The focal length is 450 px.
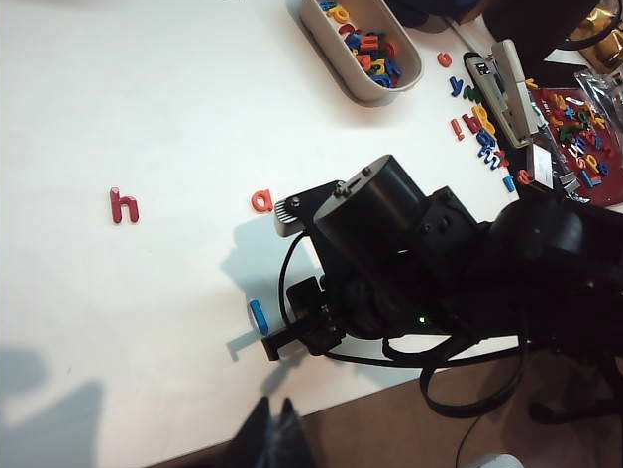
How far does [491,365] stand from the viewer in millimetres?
1367

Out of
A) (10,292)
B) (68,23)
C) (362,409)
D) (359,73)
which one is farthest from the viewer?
(362,409)

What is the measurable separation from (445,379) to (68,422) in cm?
113.3

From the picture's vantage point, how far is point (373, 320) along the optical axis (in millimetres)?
308

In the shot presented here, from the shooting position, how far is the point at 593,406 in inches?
53.50

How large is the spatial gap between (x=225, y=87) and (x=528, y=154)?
18.34 inches

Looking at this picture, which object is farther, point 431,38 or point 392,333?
point 431,38

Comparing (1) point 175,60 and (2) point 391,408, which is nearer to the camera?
(1) point 175,60

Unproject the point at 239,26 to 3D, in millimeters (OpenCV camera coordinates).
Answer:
(-85, -243, 531)

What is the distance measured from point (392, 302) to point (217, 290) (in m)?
0.203

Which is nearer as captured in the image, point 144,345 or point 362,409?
point 144,345

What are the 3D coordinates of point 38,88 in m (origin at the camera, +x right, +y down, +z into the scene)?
(-0.244, -0.129, 0.406)

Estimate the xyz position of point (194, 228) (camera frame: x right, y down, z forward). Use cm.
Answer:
(-11.0, -0.5, 42.4)

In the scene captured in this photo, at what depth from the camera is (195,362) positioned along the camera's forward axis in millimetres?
385

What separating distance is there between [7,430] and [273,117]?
14.64 inches

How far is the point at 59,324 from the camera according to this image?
0.352 m

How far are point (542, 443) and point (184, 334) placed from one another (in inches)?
53.87

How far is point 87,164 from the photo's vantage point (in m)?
0.403

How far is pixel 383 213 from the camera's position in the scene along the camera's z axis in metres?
0.238

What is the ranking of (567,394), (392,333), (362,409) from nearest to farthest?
(392,333) → (362,409) → (567,394)

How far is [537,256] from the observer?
0.197 meters

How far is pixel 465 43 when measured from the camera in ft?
2.379

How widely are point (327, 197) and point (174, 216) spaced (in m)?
0.153
